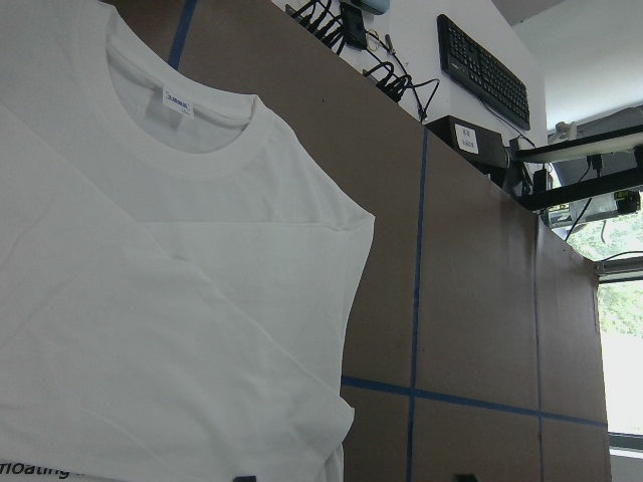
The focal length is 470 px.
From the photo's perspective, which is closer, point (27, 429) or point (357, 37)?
point (27, 429)

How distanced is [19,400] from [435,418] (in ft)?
1.631

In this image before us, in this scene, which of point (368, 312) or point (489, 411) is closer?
point (368, 312)

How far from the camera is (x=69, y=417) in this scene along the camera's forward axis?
32.3 cm

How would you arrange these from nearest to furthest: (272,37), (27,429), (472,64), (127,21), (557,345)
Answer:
(27,429)
(127,21)
(272,37)
(557,345)
(472,64)

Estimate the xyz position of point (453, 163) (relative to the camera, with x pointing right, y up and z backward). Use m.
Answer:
(0.222, 0.136, -0.788)

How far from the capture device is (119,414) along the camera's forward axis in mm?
345

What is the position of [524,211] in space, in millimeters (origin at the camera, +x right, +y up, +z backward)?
(421, 67, -971)

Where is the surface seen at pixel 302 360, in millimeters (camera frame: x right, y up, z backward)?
(-20, -120, -477)

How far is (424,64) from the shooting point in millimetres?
986

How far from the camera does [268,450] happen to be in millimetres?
431

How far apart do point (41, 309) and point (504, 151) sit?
1.000 metres

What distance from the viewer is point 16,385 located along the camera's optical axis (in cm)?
30.5

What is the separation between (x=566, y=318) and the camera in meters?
1.037

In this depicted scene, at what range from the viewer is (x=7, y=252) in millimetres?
315

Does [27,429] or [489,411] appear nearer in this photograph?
[27,429]

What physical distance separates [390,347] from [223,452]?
25.9cm

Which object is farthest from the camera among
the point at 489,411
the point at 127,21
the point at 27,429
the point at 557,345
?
the point at 557,345

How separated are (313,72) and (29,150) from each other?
1.116 feet

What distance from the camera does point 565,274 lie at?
1.085m

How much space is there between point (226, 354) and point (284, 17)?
39.1 cm

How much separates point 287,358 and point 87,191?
0.237 meters

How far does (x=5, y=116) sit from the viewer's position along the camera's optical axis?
32.8 cm
